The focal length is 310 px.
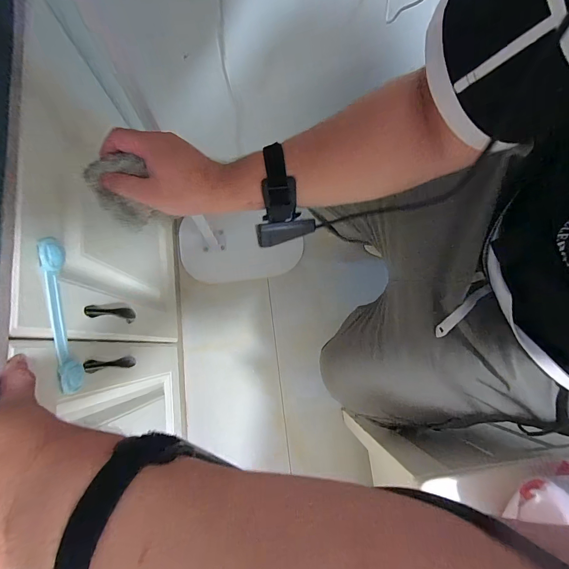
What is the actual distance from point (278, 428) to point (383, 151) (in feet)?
2.21

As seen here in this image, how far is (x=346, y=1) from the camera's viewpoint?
0.43m

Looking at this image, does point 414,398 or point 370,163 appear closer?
point 370,163

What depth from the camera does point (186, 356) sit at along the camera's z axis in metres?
0.81

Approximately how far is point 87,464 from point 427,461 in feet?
1.40

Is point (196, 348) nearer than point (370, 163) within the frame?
No

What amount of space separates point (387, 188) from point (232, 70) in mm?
358

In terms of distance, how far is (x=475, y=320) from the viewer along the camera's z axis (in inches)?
17.33

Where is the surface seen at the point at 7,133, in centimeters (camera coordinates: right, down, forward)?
(-25.2, -13.7, 28.4)

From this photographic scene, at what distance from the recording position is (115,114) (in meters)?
0.53

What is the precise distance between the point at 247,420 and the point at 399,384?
0.45 meters

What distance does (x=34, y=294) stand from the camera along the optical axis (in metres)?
0.31

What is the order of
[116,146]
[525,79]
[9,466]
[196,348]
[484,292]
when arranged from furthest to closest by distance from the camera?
[196,348], [484,292], [116,146], [525,79], [9,466]

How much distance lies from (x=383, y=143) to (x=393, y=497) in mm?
303

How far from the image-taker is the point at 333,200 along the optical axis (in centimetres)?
36.3

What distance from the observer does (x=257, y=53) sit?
493 millimetres

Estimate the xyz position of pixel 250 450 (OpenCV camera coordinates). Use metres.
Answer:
(-0.080, 0.391, 0.739)

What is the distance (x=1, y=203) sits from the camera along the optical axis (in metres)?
0.27

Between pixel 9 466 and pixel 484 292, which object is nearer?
pixel 9 466

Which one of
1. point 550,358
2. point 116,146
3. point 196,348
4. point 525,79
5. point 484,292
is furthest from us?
point 196,348

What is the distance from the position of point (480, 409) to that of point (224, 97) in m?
0.65

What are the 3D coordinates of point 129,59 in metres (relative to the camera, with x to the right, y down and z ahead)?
(-0.231, -0.335, 0.466)

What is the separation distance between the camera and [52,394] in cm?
31.6
